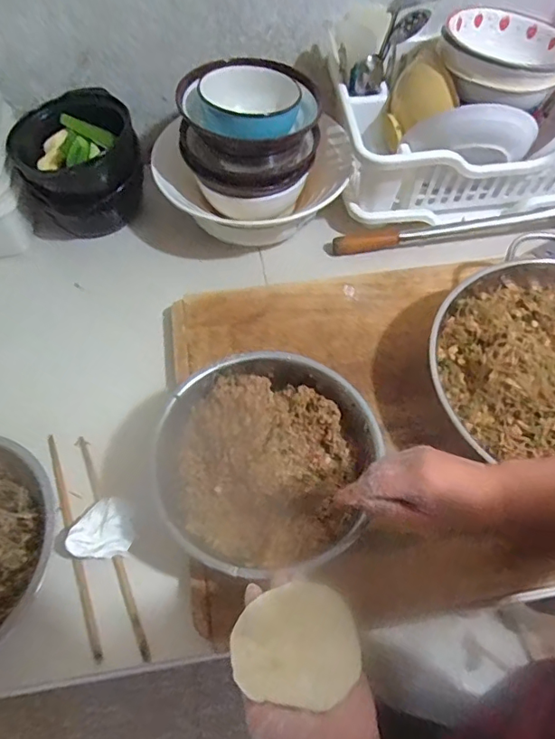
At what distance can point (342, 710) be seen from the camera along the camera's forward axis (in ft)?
1.21

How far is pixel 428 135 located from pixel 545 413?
42.8cm

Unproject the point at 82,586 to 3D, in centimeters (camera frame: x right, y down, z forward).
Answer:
(-20.7, 23.1, 54.1)

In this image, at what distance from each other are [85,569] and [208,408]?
0.710ft

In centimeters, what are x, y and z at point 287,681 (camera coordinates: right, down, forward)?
(0.8, 24.0, 39.2)

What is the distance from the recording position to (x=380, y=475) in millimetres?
411

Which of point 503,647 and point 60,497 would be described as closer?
point 60,497

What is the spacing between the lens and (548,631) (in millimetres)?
1196

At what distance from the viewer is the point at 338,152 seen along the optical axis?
81.0cm

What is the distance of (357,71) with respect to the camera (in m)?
0.81

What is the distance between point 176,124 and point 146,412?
0.44 meters

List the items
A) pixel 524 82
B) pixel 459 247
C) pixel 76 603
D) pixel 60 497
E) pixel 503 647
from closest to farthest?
1. pixel 76 603
2. pixel 60 497
3. pixel 524 82
4. pixel 459 247
5. pixel 503 647

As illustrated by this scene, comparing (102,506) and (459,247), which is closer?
(102,506)

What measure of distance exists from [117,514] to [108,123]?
59.4 cm

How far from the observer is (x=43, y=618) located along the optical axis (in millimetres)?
514

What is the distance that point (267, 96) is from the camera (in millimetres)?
730

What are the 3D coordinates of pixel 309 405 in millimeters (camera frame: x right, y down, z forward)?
(35, 39, 558)

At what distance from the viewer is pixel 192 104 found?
2.192 ft

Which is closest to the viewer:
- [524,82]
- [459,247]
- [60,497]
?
[60,497]

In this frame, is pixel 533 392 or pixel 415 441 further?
pixel 415 441

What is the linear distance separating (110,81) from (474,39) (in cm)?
57.8

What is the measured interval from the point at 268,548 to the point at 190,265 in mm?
490

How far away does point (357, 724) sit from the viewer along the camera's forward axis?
362 millimetres
